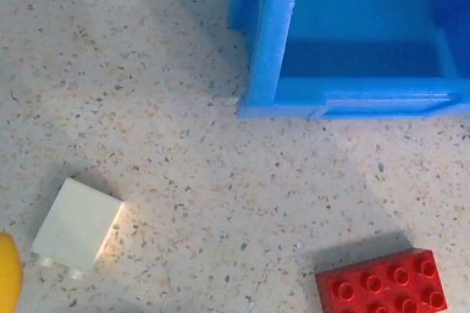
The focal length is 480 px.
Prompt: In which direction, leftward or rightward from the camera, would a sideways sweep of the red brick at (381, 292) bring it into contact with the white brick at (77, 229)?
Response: leftward

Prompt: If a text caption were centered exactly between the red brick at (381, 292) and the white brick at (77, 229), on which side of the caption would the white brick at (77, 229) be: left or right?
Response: left

